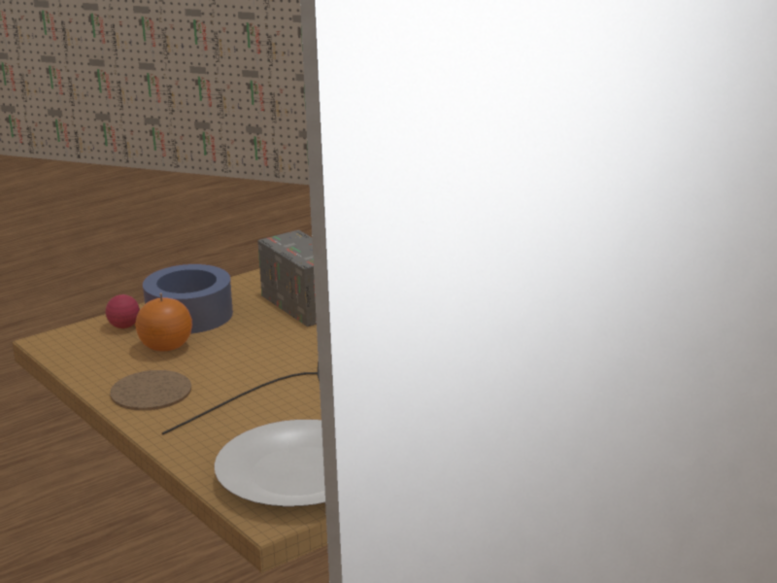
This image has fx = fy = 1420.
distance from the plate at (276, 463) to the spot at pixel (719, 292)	1.6 feet
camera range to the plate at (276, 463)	4.8 feet
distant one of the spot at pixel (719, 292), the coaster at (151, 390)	the coaster at (151, 390)
